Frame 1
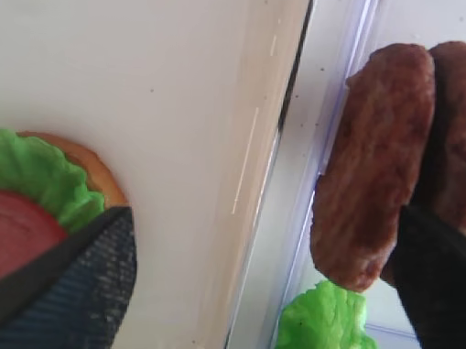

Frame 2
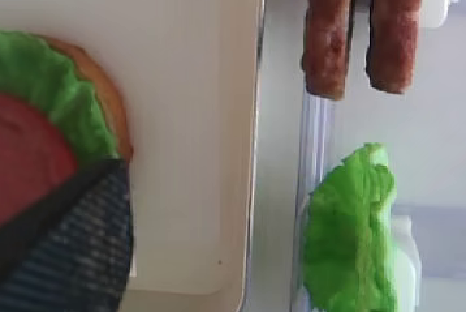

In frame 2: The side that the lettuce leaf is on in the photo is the right.
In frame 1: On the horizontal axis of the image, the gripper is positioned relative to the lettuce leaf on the right.
